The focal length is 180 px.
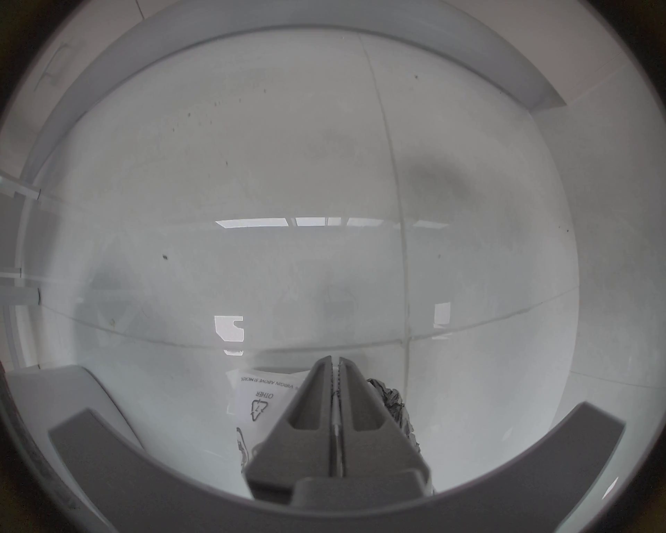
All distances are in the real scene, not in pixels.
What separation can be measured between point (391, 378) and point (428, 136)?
22.4cm

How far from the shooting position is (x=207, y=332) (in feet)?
0.354

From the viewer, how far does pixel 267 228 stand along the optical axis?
11.9cm

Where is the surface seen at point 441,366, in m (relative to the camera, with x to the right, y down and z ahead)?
(0.094, 0.086, 0.128)

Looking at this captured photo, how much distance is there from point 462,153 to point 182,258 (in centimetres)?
28.2

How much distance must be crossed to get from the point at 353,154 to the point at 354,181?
26mm

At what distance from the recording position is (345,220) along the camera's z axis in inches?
4.96

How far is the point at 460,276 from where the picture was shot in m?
0.136

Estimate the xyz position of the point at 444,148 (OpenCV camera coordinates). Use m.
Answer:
(0.115, -0.121, 0.146)

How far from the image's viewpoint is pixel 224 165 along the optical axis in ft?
0.385

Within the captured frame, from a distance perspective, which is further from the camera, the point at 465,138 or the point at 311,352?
the point at 465,138

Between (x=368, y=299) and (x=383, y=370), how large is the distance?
5.6 cm

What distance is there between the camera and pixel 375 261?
0.416ft

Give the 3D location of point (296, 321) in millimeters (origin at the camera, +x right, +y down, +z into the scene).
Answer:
(-25, 37, 117)

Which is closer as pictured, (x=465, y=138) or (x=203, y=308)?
(x=203, y=308)

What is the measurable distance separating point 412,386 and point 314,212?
15.7cm

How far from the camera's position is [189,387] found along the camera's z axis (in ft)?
0.332

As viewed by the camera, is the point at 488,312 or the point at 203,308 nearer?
the point at 203,308

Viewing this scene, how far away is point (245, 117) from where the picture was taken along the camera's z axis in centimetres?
12.2

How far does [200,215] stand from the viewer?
0.370 ft

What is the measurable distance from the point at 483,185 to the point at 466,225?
6.6cm
